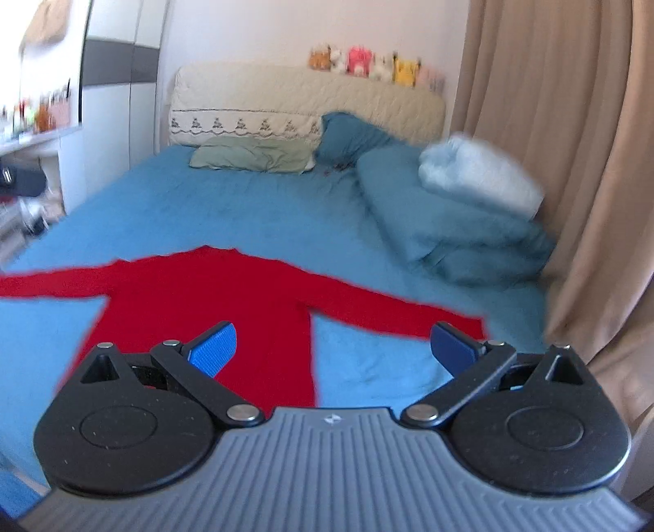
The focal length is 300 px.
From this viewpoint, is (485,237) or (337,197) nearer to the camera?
(485,237)

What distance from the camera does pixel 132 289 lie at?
628 mm

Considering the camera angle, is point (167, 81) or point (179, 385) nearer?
point (179, 385)

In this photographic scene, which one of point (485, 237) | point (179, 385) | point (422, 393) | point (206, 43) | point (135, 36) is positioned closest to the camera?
point (179, 385)

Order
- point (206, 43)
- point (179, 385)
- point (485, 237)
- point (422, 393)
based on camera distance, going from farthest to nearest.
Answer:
point (206, 43) → point (485, 237) → point (422, 393) → point (179, 385)

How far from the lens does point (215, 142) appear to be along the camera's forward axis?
5.837 ft

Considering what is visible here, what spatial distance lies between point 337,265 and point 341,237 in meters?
0.198

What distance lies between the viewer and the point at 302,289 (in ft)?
2.487

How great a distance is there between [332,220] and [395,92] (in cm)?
124.5

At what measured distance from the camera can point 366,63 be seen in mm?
1747

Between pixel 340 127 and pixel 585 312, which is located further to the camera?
pixel 340 127

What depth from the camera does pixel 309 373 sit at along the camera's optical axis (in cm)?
52.8

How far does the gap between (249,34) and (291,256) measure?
1721mm

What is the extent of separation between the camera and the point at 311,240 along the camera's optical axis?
0.999m

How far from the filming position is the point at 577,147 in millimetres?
701

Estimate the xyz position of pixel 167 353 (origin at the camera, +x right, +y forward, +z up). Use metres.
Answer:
(-0.051, 0.081, -0.029)

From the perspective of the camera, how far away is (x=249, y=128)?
5.904ft

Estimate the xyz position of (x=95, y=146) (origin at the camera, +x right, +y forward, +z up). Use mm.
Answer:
(-1169, 1084, 561)

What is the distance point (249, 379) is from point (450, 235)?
0.643 meters

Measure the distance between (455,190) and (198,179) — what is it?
121.1 cm

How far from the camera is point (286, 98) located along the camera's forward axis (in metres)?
1.768

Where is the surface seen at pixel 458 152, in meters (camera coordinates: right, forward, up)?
(0.423, 0.912, 0.360)

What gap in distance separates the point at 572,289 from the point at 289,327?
69.3cm
